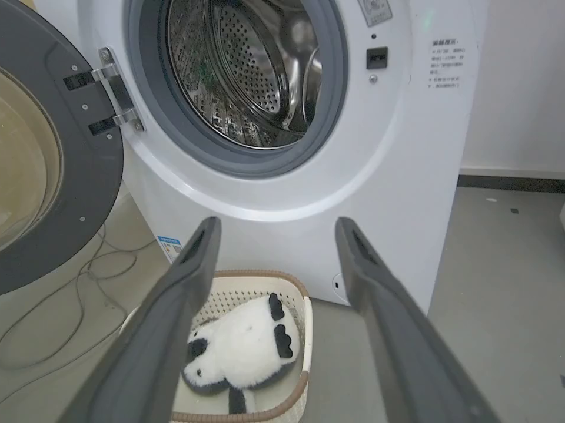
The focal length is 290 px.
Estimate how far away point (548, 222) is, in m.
0.695
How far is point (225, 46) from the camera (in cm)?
68.5
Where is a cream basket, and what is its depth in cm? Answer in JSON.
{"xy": [239, 285], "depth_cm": 55.9}
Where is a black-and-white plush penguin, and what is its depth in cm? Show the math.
Position in the image: (243, 345)
Endpoints: (204, 393), (281, 302)
Apparent span = √((281 - 204)² + (393 - 302)²) = 119 px
Real span ≈ 20.2 cm
Distance = focal length × real span / apparent span = 290 × 20.2 / 119 = 49.2 cm
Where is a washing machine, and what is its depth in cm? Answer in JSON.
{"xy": [270, 110], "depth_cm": 79.9}
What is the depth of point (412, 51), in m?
0.290
